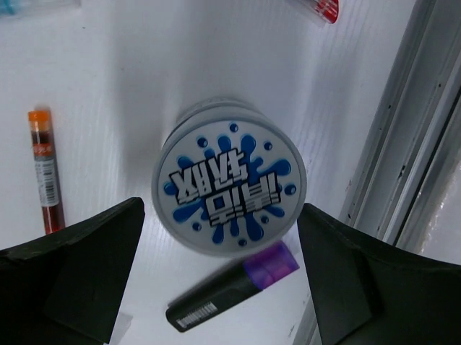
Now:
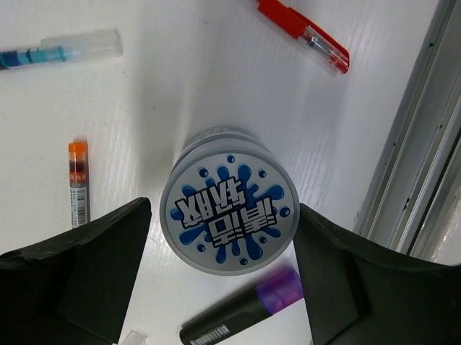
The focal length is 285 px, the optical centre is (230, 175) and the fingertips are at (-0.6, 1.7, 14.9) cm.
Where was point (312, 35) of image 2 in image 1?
out of view
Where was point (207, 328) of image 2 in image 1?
[194, 307]
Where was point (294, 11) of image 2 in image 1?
out of view
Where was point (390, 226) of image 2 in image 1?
[385, 195]
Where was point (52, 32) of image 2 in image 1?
out of view
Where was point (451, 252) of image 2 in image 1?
[450, 219]
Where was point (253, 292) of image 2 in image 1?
[241, 268]
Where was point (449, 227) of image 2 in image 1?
[447, 193]
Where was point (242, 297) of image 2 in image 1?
[229, 273]
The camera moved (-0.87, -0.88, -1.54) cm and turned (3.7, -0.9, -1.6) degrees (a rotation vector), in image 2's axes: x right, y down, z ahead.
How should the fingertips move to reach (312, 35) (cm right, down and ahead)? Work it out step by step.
Same point in image 1: out of view, so can't triangulate
Depth by eye: about 16.7 cm
Right of the camera = (x - centre x) * depth / focal length = (312 - 230) * 16.7 / 285 = 4.8 cm
Down from the camera = (y - centre y) * depth / focal length = (35 - 175) * 16.7 / 285 = -8.2 cm
From the fingertips = (right, down, depth) - fingertips = (4.8, -8.2, 16.7) - (-0.6, 1.7, 14.9) = (5.4, -9.9, 1.8) cm
Would closing now pinch that exact spot? no
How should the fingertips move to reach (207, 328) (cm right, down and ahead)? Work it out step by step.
Same point in image 1: (194, 307)
Lens distortion: small
Without the rotation = (194, 307) rotated by (-3.7, 0.9, 1.6) degrees = (193, 329)
Disparity in x = 193 - 207 = -14 px
Pixels from centre = 193 - 230 = -37 px
Depth = (focal length * move right - pixels from centre * move ahead) / disparity = (285 * (-0.87) - (-37) * (-1.54)) / (-14) = (-247.95 - 56.98) / (-14) = -304.93 / (-14) = 21.8 cm
Right of the camera = (x - centre x) * depth / focal length = (207 - 230) * 21.8 / 285 = -1.8 cm
Down from the camera = (y - centre y) * depth / focal length = (328 - 175) * 21.8 / 285 = 11.7 cm
From the fingertips = (right, down, depth) - fingertips = (-1.8, 11.7, 21.8) - (-0.6, 1.7, 14.9) = (-1.2, 10.0, 6.9) cm
Would closing now pinch that exact spot? no
